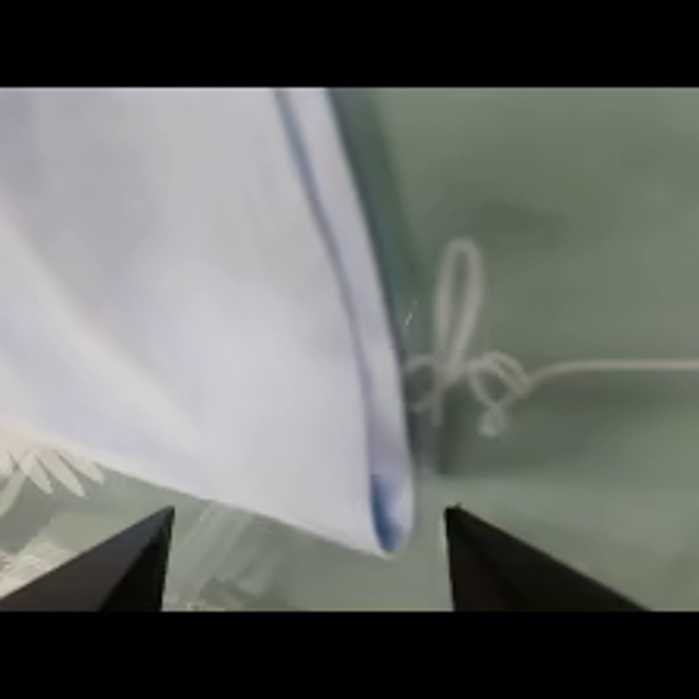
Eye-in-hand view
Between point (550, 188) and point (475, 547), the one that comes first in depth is point (550, 188).
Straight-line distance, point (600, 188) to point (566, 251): 1.4 centimetres.
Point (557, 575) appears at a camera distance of 14.8 centimetres.
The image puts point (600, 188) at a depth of 13.1 centimetres.
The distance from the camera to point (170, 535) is 18.9 centimetres.
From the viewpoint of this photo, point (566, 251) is 14.2 centimetres away.
